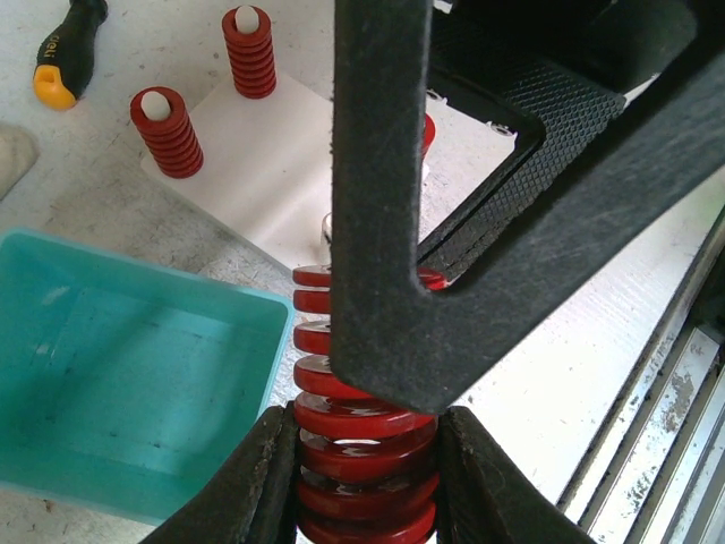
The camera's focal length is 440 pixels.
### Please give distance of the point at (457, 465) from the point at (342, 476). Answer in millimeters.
21 millimeters

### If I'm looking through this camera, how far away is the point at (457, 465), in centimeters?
7.3 centimeters

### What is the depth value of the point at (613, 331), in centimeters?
31.3 centimeters

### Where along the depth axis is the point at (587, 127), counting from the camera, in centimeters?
8.8 centimeters

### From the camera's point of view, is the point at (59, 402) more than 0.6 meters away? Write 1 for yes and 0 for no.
0

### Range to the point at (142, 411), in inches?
10.1 inches

